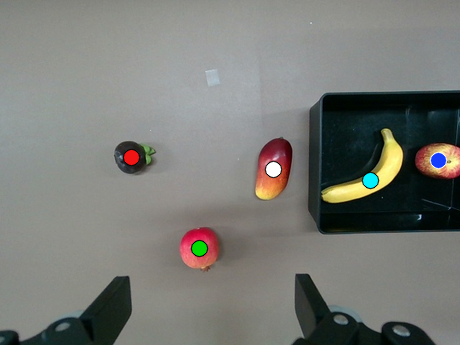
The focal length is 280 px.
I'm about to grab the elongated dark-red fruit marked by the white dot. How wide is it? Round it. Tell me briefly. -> Somewhere near 6 cm.
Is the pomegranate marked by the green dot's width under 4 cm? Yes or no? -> no
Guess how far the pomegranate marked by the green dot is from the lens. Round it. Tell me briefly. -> Its depth is about 53 cm.
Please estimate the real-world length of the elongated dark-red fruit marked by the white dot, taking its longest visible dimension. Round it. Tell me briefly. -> That's around 12 cm.
